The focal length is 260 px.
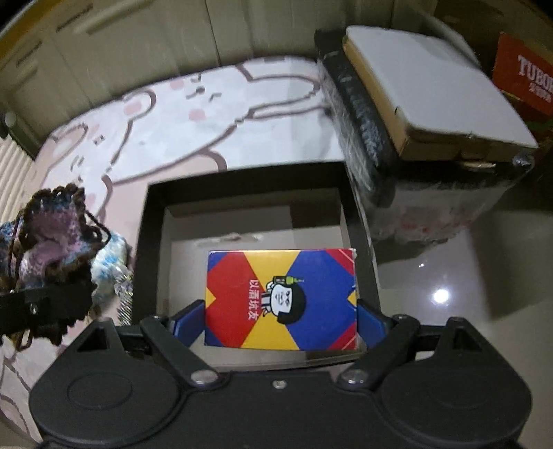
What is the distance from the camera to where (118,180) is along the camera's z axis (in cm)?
30.5

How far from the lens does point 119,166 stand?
1.033 feet

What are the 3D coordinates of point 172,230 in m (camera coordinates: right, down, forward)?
(-0.127, -0.010, 0.278)

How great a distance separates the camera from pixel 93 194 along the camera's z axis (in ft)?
0.970

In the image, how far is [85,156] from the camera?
330 millimetres

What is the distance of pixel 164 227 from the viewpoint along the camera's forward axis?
27.9 centimetres

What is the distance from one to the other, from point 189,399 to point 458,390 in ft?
0.203

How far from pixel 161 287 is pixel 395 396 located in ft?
0.838

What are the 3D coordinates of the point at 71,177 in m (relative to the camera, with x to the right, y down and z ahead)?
(-0.350, -0.102, 0.310)

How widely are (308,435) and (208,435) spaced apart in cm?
1.9

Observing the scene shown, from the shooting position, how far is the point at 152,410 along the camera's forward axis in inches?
1.57

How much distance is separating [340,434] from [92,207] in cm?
38.2

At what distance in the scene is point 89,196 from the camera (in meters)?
0.295

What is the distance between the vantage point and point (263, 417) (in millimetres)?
43

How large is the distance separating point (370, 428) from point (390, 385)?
1.4 centimetres

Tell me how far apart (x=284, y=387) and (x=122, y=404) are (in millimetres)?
38

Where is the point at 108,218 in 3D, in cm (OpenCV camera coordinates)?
(-22.7, -2.7, 28.0)

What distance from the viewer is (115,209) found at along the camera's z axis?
0.286 meters
